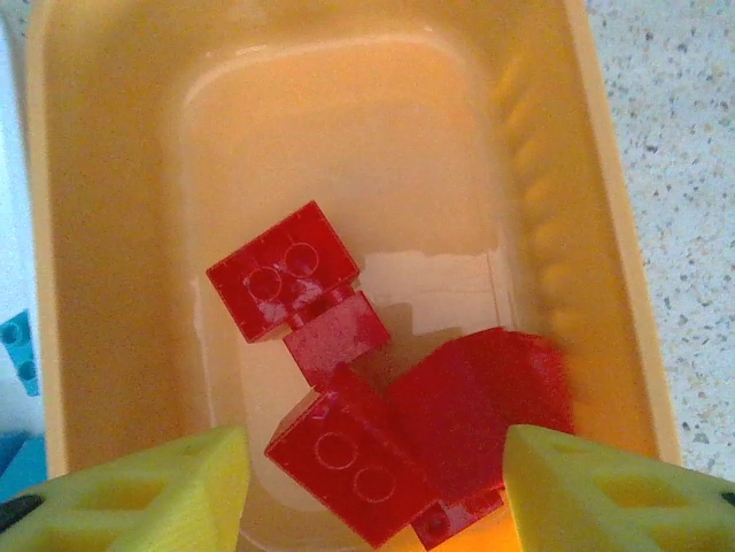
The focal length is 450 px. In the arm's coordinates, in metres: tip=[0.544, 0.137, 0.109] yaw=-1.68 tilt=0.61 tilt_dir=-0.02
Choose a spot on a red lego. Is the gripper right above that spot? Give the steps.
Red lego: at (335, 443)
Spot straight below the gripper: (384, 414)
Offset right in the picture ≈ -0.015 m
Offset up in the picture ≈ -0.009 m
Picture right, in the arm's axes = (cos(yaw), sin(yaw)) = (cos(-1.68), sin(-1.68)) = (-0.109, -0.994)
Picture up, in the arm's axes = (-sin(yaw), cos(yaw)) = (0.994, -0.109)
Move = offset right · picture right + offset up · picture up = -0.015 · (-0.109, -0.994) + (-0.009) · (0.994, -0.109) = (-0.007, 0.016) m
New position = tip + move = (0.544, 0.137) + (-0.007, 0.016) = (0.537, 0.153) m
Length of the move = √((-0.007)² + 0.016²) = 0.017 m
Lined up (within 0.02 m)? 0.017 < 0.02, so yes
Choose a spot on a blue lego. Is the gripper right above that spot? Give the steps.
Blue lego: at (16, 330)
Spot straight below the gripper: (384, 414)
Offset right in the picture ≈ -0.145 m
Offset up in the picture ≈ 0.027 m
Picture right, in the arm's axes = (cos(yaw), sin(yaw)) = (cos(-1.68), sin(-1.68)) = (-0.109, -0.994)
Picture up, in the arm's axes = (-sin(yaw), cos(yaw)) = (0.994, -0.109)
Move = offset right · picture right + offset up · picture up = -0.145 · (-0.109, -0.994) + 0.027 · (0.994, -0.109) = (0.043, 0.141) m
New position = tip + move = (0.544, 0.137) + (0.043, 0.141) = (0.587, 0.278) m
Length of the move = √(0.043² + 0.141²) = 0.147 m
Lined up (within 0.02 m)? 0.147 ≥ 0.02, so no
